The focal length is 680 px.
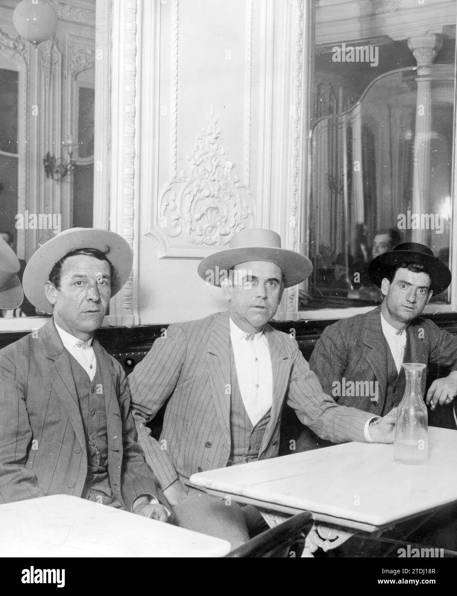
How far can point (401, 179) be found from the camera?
5125mm

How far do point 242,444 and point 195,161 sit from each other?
4.92 feet

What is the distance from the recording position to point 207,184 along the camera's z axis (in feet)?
11.6

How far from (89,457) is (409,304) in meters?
1.96

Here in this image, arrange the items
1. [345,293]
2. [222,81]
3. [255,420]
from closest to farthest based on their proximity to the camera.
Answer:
1. [255,420]
2. [222,81]
3. [345,293]

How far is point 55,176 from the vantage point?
3010mm

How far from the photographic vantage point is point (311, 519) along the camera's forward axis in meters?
1.41

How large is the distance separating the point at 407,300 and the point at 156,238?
4.41ft

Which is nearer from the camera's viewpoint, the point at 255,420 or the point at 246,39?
the point at 255,420

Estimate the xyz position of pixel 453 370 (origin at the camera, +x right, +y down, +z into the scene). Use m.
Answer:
(1.21, 0.39, 3.63)

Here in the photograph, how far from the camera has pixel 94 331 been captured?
2.58 metres

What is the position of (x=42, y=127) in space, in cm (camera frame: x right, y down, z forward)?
(-82, -75, 297)

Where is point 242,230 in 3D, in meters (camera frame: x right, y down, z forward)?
(0.08, -0.36, 3.62)

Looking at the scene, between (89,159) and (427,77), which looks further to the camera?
(427,77)

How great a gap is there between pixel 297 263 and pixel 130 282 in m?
0.83

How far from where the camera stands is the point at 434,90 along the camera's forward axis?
517cm

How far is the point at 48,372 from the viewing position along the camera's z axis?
2207mm

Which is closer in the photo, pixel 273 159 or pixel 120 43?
pixel 120 43

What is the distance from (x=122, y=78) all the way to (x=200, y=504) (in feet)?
6.39

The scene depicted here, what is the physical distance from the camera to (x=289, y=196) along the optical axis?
12.9 ft

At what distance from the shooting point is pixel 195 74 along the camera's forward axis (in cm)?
345

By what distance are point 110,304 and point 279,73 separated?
5.62ft

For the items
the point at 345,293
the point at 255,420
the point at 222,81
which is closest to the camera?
the point at 255,420
